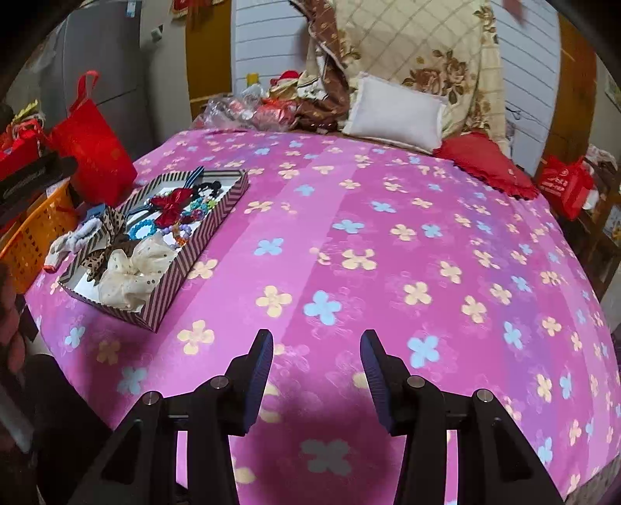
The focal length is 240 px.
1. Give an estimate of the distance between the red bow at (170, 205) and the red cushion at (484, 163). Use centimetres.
Roughly 89.6 cm in a straight line.
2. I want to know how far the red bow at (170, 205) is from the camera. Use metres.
About 0.358 m from the camera.
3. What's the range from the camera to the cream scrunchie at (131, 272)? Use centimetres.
Estimated at 25.7 cm.
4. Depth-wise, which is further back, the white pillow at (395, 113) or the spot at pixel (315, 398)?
It would be the white pillow at (395, 113).
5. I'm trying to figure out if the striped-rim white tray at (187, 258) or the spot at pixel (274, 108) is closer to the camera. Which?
the striped-rim white tray at (187, 258)
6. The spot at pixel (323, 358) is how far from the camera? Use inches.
Around 8.4 in.
